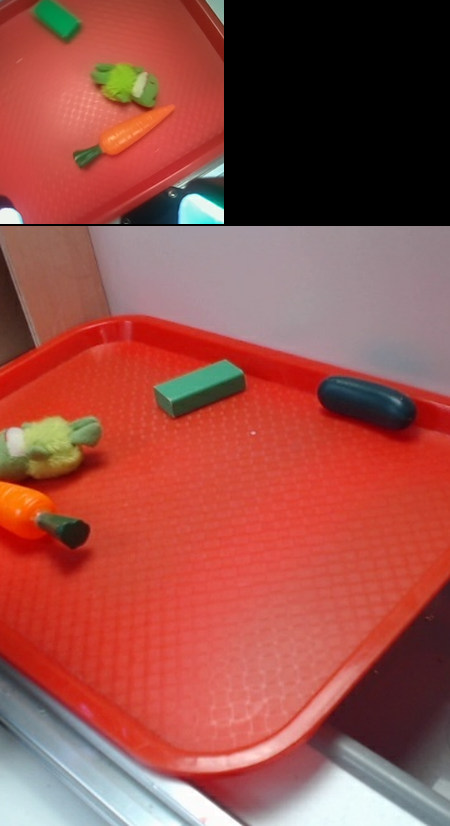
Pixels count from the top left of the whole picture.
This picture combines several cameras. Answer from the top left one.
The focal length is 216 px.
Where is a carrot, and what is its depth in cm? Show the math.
Location: (133, 131)
Opposite edges: (76, 163), (173, 105)
Apparent size = √((173 - 76)² + (163 - 105)²) = 113 px
Real size ≈ 12.7 cm
Depth = focal length × real size / apparent size = 216 × 12.7 / 113 = 24.3 cm
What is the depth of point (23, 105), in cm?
26.4
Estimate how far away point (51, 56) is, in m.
0.27
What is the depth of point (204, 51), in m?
0.26
